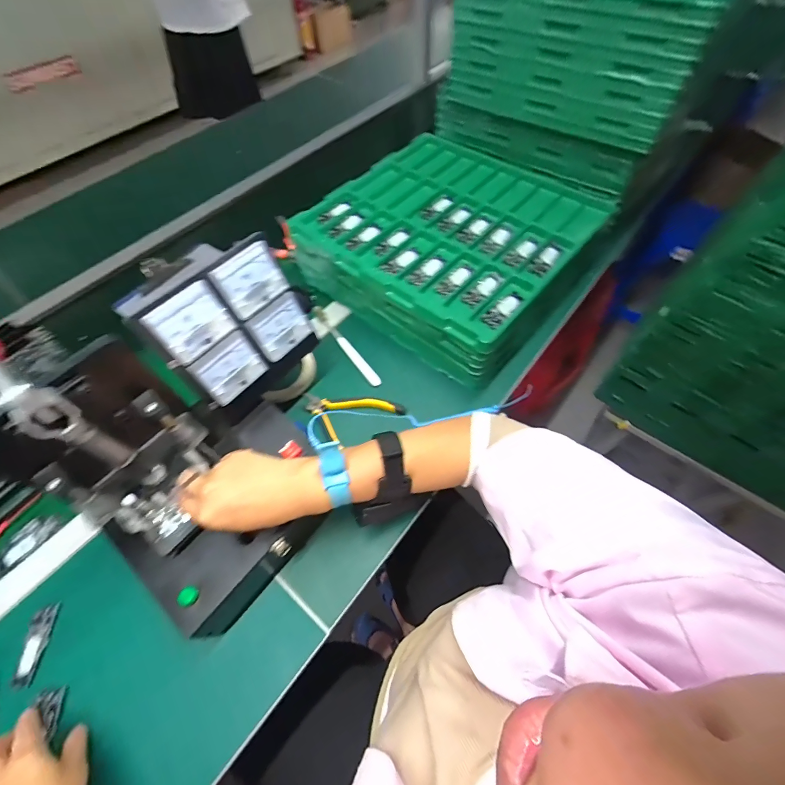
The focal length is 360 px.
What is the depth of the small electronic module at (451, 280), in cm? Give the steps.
Opposite edges: (439, 294), (469, 267)
True span ≈ 5.7 cm
Span in the image = √((469 - 439)² + (294 - 267)²) = 40 px
Depth = focal length × true span / span in the image = 360 × 5.7 / 40 = 51.3 cm
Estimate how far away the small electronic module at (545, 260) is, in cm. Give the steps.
Opposite edges: (557, 247), (533, 273)
True span ≈ 5.2 cm
Span in the image = √((557 - 533)² + (273 - 247)²) = 35 px
Depth = focal length × true span / span in the image = 360 × 5.2 / 35 = 53.5 cm
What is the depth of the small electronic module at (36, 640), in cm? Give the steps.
Opposite edges: (50, 605), (21, 687)
True span ≈ 9.4 cm
Span in the image = √((50 - 21)² + (687 - 605)²) = 87 px
Depth = focal length × true span / span in the image = 360 × 9.4 / 87 = 38.9 cm
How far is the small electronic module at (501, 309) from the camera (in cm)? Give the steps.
Opposite edges: (487, 325), (517, 295)
True span ≈ 5.7 cm
Span in the image = √((517 - 487)² + (325 - 295)²) = 42 px
Depth = focal length × true span / span in the image = 360 × 5.7 / 42 = 48.9 cm
